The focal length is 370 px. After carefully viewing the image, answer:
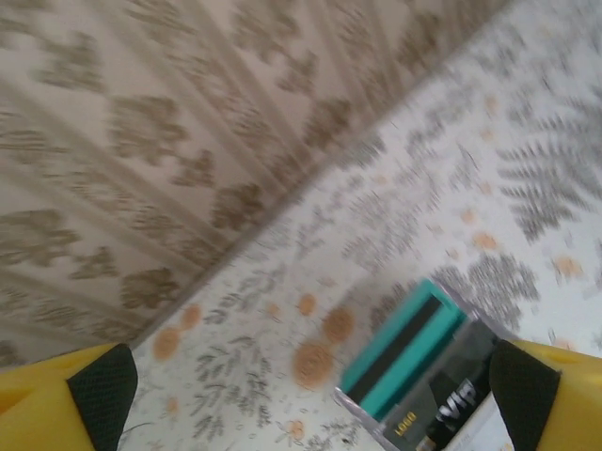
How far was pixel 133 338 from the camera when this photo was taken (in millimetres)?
456

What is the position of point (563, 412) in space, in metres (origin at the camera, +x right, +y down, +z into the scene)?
(0.049, 0.035, 0.068)

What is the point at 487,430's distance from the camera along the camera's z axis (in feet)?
0.682

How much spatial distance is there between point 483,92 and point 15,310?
514 millimetres

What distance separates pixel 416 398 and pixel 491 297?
10.9cm

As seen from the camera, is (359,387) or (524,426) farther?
(359,387)

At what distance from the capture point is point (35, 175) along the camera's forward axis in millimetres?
294

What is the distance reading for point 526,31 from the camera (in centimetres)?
38.3

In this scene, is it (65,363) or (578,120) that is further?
(578,120)

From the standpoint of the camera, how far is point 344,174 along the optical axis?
40.4 cm

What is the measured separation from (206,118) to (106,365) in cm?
29.3

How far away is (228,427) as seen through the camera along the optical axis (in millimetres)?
327

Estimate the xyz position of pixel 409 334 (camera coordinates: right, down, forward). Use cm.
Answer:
(6.8, 7.0, 23.5)

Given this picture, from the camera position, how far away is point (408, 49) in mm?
414

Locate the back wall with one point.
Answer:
(142,141)

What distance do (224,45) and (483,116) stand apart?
254 mm

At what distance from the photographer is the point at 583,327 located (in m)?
0.246

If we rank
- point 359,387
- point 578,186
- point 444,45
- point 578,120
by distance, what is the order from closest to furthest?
1. point 359,387
2. point 578,186
3. point 578,120
4. point 444,45
